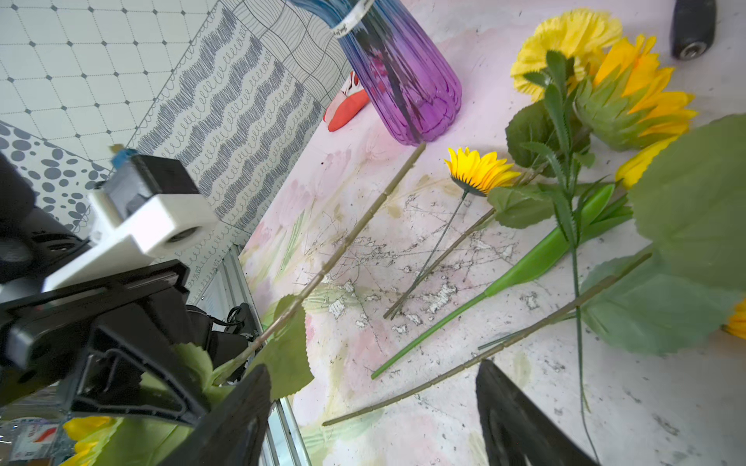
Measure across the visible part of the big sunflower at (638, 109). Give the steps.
True span: about 6.6 cm
Opposite edges: (604, 58), (659, 140)
Apparent span = sqrt((659 - 604)^2 + (140 - 58)^2) = 99 px
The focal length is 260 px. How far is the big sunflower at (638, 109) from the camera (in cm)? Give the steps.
Depth = focal length * true span / apparent span = 260 * 6.6 / 99 = 17.3 cm
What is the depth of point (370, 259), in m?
0.345
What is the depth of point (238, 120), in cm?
55.8
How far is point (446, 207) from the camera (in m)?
0.300
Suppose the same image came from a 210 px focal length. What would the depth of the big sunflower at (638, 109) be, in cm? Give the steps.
Depth = focal length * true span / apparent span = 210 * 6.6 / 99 = 14.0 cm
